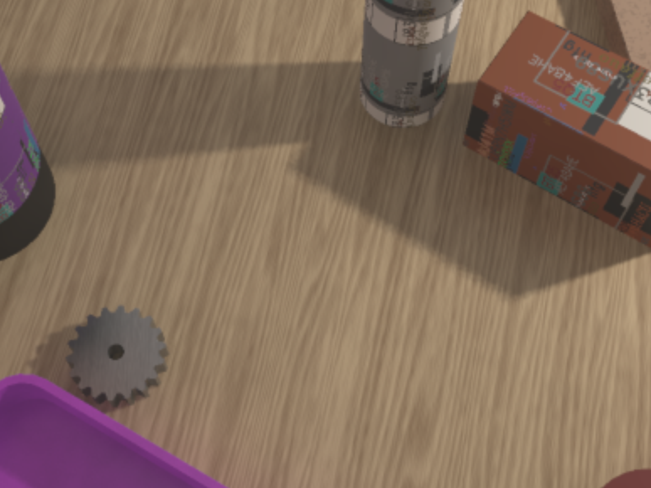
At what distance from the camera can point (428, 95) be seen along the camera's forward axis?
2.014ft

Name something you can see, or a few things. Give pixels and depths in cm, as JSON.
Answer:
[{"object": "can", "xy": [411, 19], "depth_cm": 54.3}]

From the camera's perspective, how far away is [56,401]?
1.826ft

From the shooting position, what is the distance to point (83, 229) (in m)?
0.616

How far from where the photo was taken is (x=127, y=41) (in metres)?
0.674
